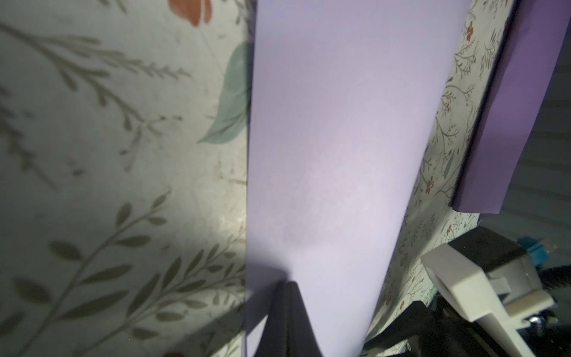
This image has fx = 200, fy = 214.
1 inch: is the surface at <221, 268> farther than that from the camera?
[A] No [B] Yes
B

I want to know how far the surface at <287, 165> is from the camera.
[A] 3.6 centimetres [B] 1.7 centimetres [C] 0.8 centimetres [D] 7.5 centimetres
D

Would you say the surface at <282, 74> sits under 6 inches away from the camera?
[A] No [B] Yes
B

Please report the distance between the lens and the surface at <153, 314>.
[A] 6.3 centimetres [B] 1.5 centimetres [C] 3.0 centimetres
A

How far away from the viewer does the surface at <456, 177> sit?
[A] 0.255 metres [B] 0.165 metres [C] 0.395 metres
A

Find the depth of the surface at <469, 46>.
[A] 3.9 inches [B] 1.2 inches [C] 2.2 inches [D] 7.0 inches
D

